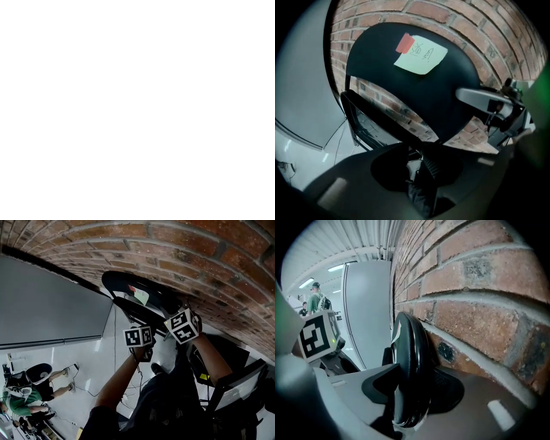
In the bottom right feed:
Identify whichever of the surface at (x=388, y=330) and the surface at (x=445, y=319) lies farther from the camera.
surface at (x=388, y=330)

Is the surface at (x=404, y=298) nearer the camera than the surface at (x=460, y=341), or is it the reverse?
surface at (x=460, y=341)

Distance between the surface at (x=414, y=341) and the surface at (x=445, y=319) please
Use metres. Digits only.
0.06

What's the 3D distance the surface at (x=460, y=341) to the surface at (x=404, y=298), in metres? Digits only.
0.30

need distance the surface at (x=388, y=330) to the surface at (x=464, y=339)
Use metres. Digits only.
0.79

